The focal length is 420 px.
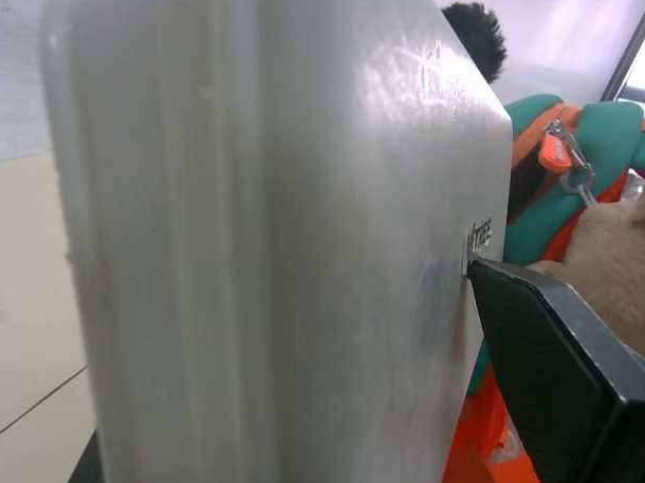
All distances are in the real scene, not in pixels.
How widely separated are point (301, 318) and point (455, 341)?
0.206ft

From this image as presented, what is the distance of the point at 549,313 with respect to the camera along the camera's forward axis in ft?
0.227

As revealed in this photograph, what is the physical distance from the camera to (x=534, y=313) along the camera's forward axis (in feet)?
0.235

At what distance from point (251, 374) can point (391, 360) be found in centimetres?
2.6

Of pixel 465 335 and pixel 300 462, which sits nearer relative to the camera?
pixel 300 462

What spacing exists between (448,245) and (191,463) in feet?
0.211

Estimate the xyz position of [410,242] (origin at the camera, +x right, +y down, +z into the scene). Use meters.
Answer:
(0.015, 0.000, 0.071)

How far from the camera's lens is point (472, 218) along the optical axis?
0.361 feet

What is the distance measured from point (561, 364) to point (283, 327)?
0.146 feet

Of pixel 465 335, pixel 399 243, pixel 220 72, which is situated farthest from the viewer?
pixel 465 335

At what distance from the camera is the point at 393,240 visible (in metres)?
0.066

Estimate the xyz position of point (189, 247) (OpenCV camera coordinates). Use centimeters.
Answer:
(-1.6, 0.1, 5.0)

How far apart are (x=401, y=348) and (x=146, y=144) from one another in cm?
5.0

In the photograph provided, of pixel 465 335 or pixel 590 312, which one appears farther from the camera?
pixel 465 335

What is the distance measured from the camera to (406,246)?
6.9cm

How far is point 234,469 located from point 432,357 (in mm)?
48

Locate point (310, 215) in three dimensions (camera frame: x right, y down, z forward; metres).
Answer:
(-0.002, -0.003, 0.052)

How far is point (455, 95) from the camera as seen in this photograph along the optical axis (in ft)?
0.305

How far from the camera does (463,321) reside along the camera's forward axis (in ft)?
0.360

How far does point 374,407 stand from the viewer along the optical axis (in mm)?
66

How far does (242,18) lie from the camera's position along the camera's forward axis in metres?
0.046

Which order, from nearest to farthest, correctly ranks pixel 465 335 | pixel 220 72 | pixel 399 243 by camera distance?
pixel 220 72, pixel 399 243, pixel 465 335

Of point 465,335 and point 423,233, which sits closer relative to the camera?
point 423,233
